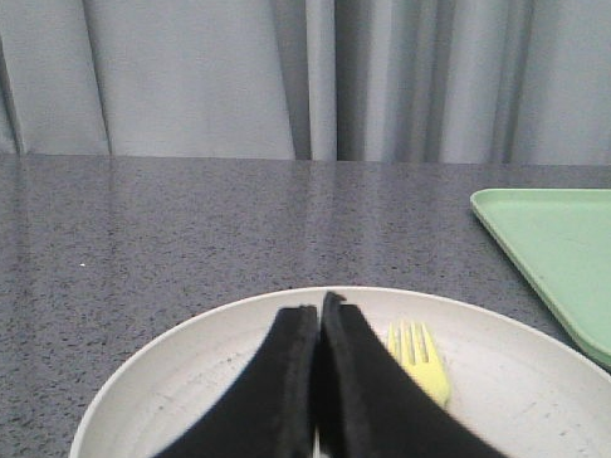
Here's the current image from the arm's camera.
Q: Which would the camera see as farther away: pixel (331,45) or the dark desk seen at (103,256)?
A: pixel (331,45)
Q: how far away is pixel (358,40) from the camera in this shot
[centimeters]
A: 63.0
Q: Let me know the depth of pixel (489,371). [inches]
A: 11.0
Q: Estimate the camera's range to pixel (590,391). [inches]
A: 9.7
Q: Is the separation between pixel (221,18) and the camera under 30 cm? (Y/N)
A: N
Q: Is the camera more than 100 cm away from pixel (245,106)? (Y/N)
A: N
